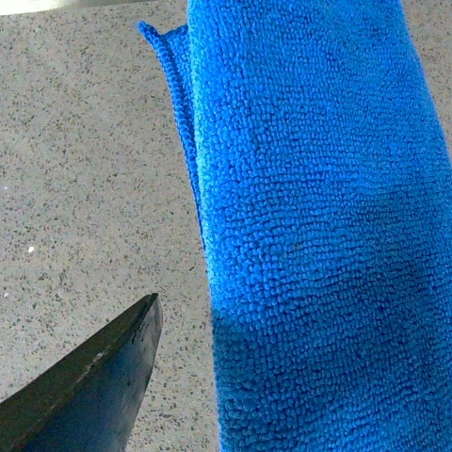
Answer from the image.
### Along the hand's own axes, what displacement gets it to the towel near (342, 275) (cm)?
right 0.9, then up 0.9, then forward 0.4

